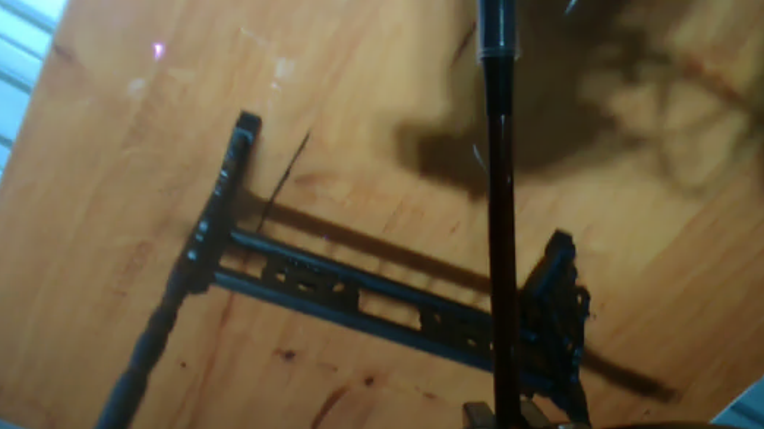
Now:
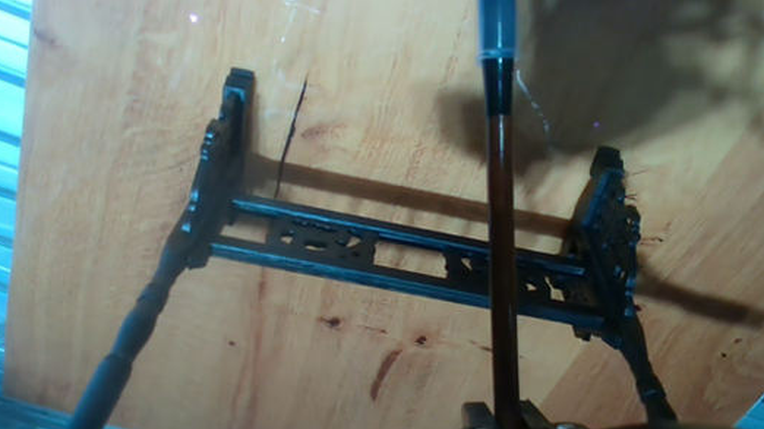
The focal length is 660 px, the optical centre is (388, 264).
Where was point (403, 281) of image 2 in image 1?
[378, 327]
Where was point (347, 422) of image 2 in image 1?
out of view
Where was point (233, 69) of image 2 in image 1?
[243, 113]
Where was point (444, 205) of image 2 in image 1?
[413, 260]
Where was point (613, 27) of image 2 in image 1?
[584, 131]
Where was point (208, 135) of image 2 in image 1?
[223, 172]
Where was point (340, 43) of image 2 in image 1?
[346, 104]
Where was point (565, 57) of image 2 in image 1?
[540, 149]
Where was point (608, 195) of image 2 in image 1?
[560, 272]
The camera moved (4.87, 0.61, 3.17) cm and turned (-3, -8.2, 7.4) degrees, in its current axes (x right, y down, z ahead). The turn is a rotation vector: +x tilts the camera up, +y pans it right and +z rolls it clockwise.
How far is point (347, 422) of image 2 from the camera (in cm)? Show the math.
Same point in image 1: out of view, so can't triangulate
Depth ≈ 59.4 cm
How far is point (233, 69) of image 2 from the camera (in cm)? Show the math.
Same point in image 1: (243, 113)
Lens distortion: small
Corrected for the turn = (243, 113) rotated by (3, 8.2, -7.4) degrees = (318, 94)
Shift in x = 318 - 233 = 85 px
Pixels from centre = 318 - 388 = -70 px
Depth = (focal length × move right - pixels from centre × move ahead) / shift = (660 × 4.87 - (-70) × 3.17) / 85 = (3214.2 - (-221.9)) / 85 = 3436.1 / 85 = 40.4 cm
